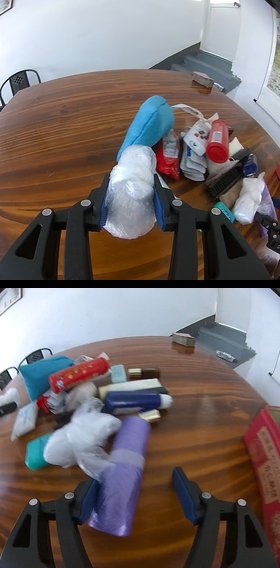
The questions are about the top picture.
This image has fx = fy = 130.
I'd like the distance from the camera to the point at (211, 133). [mm] 173 mm.
I'd like the distance from the camera to the blue pouch seen at (149, 125). [mm] 139 mm.
How far into the scene is the red tube seen at (218, 141), counting from the camera? [mm] 147 mm.
please estimate depth for the table seen at (56, 137)
[mm] 214 mm.
Is the camera closer to the black brush seen at (226, 181) than to the point at (126, 254)? Write 1 for yes and 0 for no. 0
